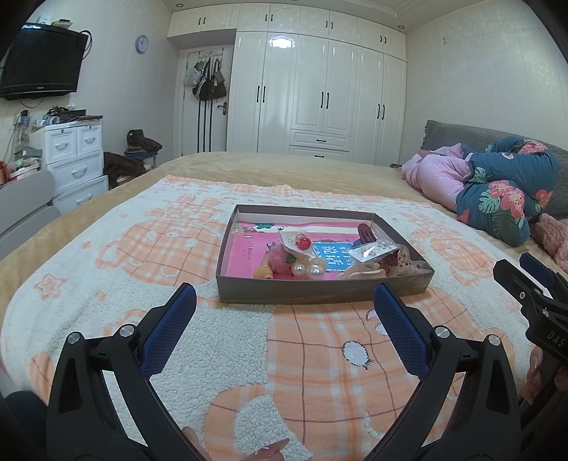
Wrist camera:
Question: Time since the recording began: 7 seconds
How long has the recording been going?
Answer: The recording has been going for 7 seconds.

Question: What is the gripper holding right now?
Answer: Nothing, its jaws are empty.

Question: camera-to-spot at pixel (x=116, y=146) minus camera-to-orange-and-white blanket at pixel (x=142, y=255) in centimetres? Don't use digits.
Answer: One hundred thirty-four centimetres

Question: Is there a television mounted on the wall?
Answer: Yes, at the upper left.

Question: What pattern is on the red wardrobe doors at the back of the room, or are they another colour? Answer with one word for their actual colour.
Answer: White

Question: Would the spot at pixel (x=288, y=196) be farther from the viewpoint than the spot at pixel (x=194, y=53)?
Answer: Nope

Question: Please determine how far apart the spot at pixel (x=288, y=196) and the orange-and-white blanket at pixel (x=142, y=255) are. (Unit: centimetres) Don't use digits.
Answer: Forty-three centimetres

